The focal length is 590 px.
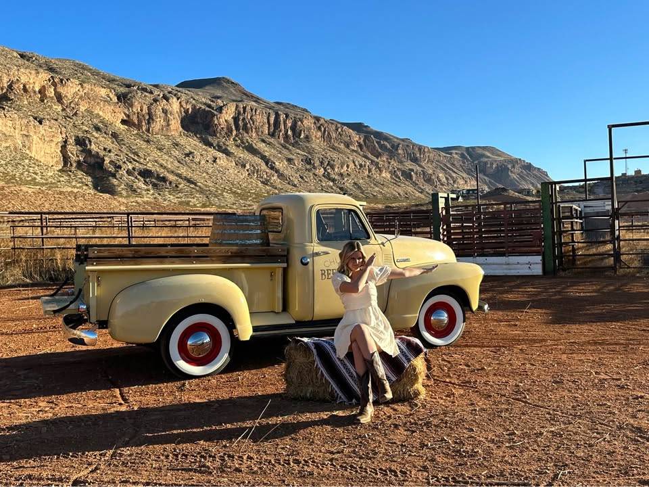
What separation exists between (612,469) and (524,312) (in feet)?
22.0

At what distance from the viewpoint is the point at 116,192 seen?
65500 millimetres

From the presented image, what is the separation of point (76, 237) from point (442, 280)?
39.1 feet

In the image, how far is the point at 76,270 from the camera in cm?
675

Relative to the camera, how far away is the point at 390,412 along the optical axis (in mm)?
5035

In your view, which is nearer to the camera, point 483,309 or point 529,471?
point 529,471

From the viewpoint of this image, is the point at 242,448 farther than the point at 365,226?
No

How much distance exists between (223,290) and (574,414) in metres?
3.53

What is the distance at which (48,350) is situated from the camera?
7.94 meters

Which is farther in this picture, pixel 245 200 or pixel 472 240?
pixel 245 200

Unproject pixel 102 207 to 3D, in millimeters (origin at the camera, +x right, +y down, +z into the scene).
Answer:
(-21400, -3485, 56500)

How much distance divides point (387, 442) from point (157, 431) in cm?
185

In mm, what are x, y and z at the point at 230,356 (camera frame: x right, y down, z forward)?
(-1045, 1256, 6543)

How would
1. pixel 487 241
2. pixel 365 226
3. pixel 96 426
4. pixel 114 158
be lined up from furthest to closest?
pixel 114 158 > pixel 487 241 > pixel 365 226 > pixel 96 426

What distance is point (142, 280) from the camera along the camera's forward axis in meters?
6.13

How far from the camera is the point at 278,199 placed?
7.40 metres

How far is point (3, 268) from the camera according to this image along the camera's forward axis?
49.5ft

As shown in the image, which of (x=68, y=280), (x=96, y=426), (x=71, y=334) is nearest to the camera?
(x=96, y=426)

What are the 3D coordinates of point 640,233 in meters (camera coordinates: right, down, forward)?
(16.39, -0.51, 30.41)

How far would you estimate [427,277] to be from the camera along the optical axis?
7.40 meters

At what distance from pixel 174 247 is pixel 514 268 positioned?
12518mm

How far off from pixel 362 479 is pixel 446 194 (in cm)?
1538

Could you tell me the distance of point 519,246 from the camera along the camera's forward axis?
56.0 ft
